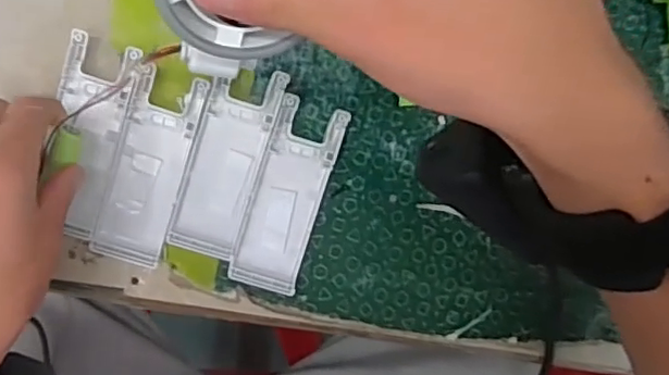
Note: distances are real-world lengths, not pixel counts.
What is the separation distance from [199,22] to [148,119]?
145 millimetres

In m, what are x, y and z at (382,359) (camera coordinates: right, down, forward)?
(0.040, 0.154, 0.578)

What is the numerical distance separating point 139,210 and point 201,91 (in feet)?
0.240

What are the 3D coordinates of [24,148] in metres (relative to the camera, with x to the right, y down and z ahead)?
(-0.131, -0.017, 0.254)

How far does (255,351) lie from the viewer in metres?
1.084

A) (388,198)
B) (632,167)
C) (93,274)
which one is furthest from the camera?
(388,198)

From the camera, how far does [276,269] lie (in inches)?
14.19

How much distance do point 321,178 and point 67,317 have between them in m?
0.299

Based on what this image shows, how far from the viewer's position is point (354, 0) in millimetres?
190

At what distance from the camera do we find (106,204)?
0.340m

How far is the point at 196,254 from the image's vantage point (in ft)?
1.165

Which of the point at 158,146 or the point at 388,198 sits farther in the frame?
the point at 388,198

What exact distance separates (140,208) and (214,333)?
2.566 ft

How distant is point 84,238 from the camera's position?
0.334m

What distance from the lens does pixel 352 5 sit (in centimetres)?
19.0

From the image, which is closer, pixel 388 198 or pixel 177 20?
pixel 177 20

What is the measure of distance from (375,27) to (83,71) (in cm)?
20.7

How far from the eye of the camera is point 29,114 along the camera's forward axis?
264 millimetres

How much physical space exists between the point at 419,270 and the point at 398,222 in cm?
3.1

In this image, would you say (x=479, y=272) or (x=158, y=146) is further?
(x=479, y=272)

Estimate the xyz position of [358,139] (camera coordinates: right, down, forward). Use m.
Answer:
(0.011, -0.026, 0.377)

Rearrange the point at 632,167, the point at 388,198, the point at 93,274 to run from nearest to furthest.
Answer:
the point at 632,167 → the point at 93,274 → the point at 388,198

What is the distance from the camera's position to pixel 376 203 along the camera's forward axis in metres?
0.382
